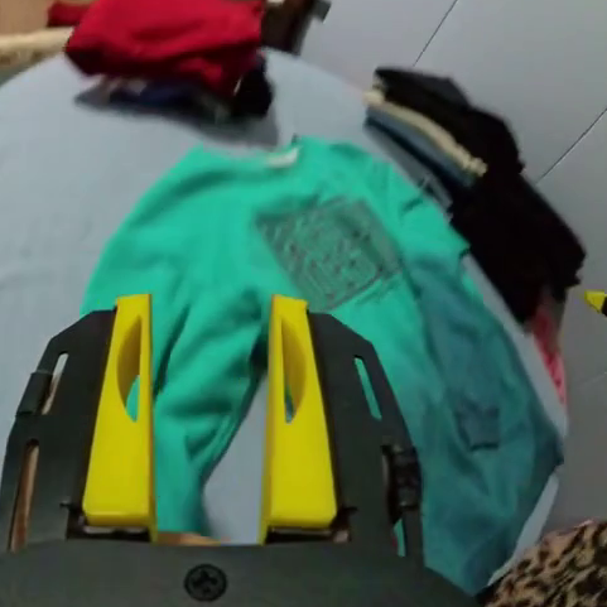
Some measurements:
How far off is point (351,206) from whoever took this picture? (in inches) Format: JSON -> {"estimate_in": 24.2}
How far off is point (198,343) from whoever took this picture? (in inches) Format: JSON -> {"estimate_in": 13.8}
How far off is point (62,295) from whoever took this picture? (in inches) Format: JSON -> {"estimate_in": 12.1}
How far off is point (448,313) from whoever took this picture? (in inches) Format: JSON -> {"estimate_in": 23.2}
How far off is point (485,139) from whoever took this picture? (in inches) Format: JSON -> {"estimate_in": 29.5}
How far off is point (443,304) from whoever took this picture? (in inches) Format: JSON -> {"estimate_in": 23.2}
